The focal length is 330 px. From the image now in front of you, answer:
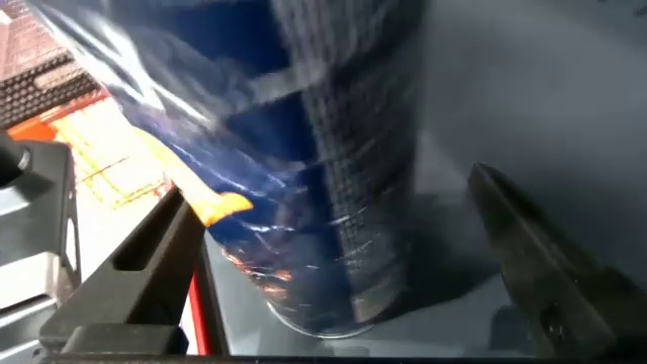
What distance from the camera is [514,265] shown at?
0.311 ft

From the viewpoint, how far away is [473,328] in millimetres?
140

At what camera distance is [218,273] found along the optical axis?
177 mm

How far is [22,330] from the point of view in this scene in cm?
29.3

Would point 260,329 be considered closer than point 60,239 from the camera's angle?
Yes

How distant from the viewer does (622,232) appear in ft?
0.501

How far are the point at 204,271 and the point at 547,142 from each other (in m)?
0.203

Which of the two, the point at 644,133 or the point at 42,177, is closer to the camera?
the point at 644,133

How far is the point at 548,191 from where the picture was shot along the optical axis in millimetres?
171

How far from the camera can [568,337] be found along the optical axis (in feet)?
0.243

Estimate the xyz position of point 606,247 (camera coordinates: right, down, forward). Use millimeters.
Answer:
(131, 30, 150)

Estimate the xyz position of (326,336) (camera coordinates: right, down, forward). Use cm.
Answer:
(0.2, 6.7, 14.2)

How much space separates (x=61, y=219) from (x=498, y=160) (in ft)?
1.422

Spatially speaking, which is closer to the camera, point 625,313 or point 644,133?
point 625,313

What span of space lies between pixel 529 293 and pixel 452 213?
8.7cm

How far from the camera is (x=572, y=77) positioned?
0.689 feet

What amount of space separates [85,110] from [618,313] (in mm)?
644
